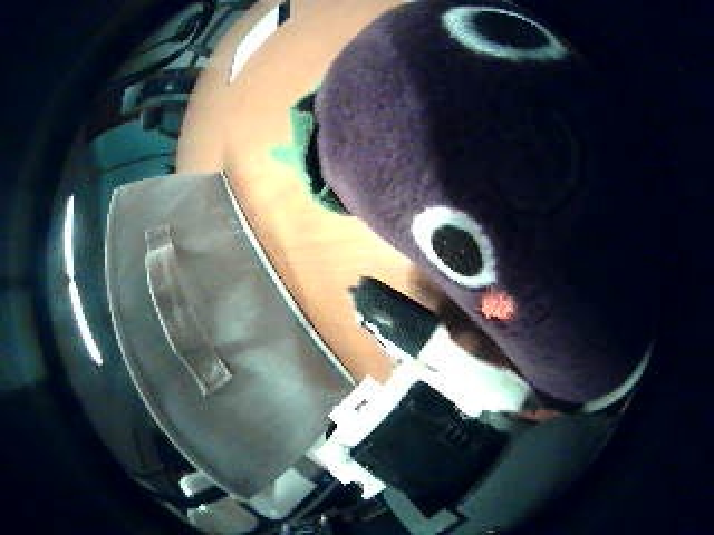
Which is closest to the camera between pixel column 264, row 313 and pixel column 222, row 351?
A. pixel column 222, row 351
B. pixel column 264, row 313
A.
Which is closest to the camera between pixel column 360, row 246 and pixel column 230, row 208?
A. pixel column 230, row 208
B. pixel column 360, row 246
B.
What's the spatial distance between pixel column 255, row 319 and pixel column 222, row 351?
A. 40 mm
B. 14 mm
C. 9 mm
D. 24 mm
A.
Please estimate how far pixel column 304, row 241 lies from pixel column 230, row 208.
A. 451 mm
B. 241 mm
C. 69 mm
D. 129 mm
D.
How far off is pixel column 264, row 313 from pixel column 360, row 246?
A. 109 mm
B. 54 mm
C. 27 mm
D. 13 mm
A.
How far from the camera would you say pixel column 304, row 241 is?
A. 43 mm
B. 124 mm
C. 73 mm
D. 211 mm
B.
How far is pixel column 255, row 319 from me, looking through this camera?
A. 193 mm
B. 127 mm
B.
